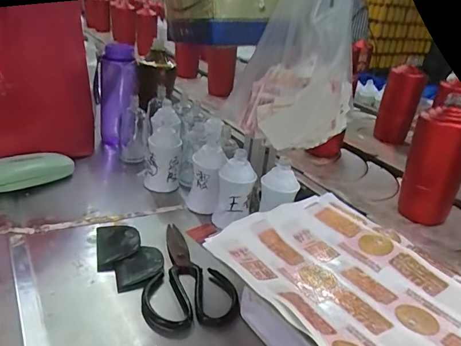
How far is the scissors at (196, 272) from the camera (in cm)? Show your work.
Edges: (171, 223), (171, 332)
True size across the line of sight ≈ 13.6 cm
Size in the image = 332 - 223 = 109 px
Focal length ≈ 400 px
Depth = focal length * true size / size in the image = 400 * 13.6 / 109 = 49.9 cm
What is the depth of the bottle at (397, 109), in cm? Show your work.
Edges: (411, 65), (384, 142)
True size across the line of sight ≈ 19.5 cm
Size in the image = sqrt((411 - 384)^2 + (142 - 65)^2) = 82 px
Depth = focal length * true size / size in the image = 400 * 19.5 / 82 = 95.1 cm
